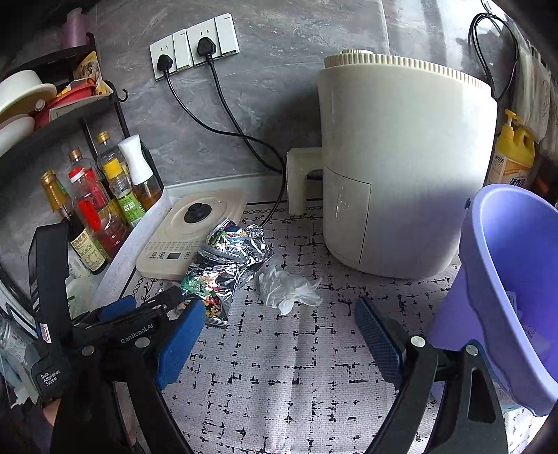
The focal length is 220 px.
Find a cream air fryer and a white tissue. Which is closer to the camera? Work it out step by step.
Cream air fryer: pixel (404, 155), depth ≈ 14.7 cm
White tissue: pixel (281, 287), depth ≈ 24.8 cm
Depths: 14.7 < 24.8
Closer: cream air fryer
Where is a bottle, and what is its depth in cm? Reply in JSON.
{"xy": [148, 191], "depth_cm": 39.7}
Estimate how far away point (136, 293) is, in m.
0.297
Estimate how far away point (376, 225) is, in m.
0.206
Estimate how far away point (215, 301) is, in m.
0.254
